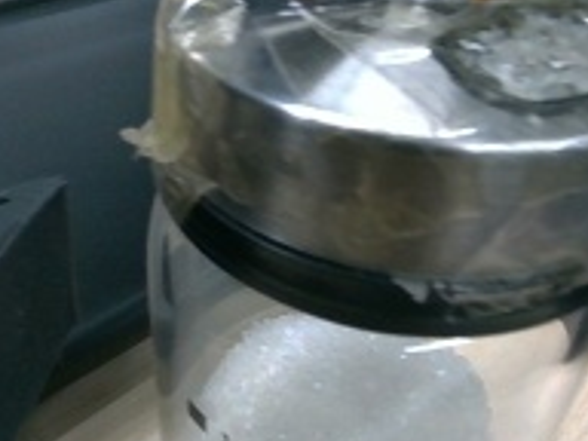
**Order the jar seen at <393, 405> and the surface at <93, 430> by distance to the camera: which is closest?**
jar seen at <393, 405>

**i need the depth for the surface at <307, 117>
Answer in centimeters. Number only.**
6.1

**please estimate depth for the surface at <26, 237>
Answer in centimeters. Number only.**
8.0

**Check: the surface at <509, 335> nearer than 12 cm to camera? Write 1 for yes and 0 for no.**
1

